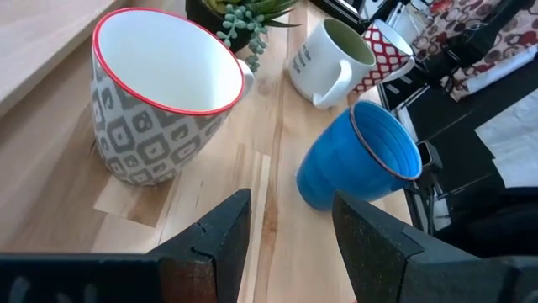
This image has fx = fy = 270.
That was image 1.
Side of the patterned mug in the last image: left.
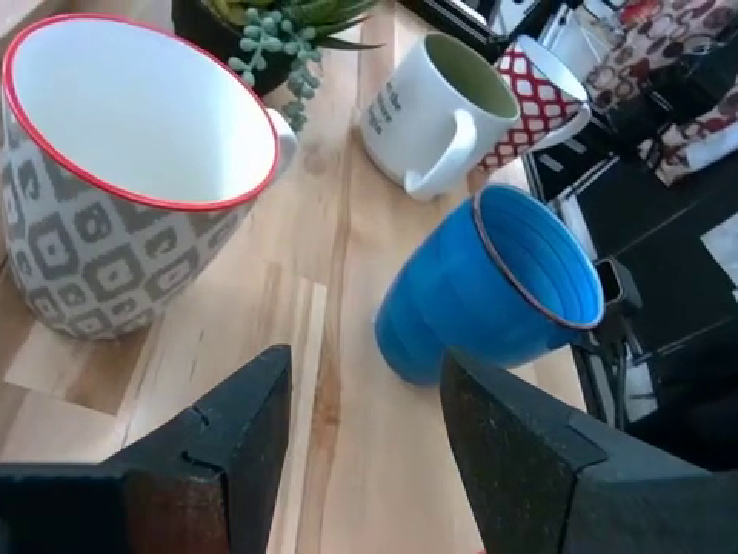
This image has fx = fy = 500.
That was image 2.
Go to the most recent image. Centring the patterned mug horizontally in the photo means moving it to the right.
